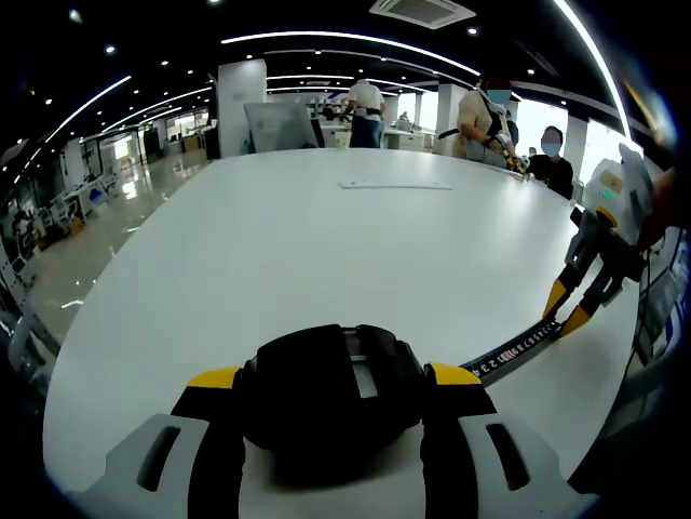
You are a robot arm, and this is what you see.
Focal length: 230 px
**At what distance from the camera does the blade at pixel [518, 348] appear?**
approx. 15.5 centimetres

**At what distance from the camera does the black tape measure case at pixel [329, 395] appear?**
approx. 6.4 centimetres

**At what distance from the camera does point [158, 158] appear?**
approx. 397.7 centimetres

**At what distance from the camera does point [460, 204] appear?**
approx. 45.9 centimetres

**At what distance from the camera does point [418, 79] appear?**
approx. 453.5 centimetres

